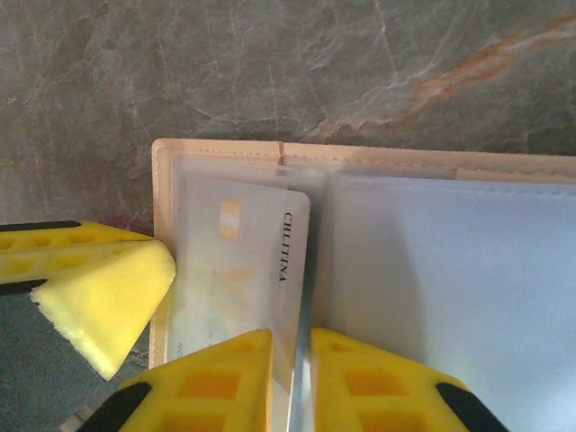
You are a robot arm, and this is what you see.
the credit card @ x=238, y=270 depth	10.1 cm
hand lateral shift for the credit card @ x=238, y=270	1.6 cm to the left
